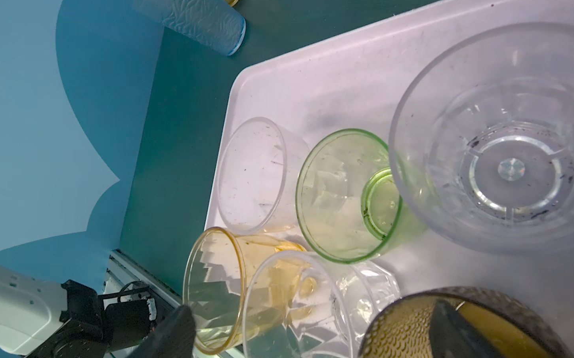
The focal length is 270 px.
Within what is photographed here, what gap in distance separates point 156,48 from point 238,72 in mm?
463

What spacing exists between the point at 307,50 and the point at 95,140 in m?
0.614

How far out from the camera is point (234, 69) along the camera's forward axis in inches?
17.03

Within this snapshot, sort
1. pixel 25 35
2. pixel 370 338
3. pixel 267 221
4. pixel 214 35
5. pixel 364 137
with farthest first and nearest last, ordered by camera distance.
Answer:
pixel 25 35 > pixel 214 35 > pixel 267 221 > pixel 364 137 > pixel 370 338

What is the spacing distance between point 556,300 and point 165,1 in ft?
1.506

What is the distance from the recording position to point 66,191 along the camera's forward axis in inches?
25.57

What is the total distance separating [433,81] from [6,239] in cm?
80.9

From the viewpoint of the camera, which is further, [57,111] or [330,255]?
[57,111]

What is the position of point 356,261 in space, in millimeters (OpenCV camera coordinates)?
(37, 41, 142)

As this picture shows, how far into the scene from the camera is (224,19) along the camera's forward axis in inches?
15.67

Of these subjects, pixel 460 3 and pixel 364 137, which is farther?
pixel 460 3

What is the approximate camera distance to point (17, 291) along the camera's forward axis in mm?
340

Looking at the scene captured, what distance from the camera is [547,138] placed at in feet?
0.476

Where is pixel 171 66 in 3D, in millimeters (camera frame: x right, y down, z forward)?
(-275, -255, 648)

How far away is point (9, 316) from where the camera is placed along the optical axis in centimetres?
33.3

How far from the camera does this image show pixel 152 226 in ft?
1.848

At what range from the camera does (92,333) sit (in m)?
0.392
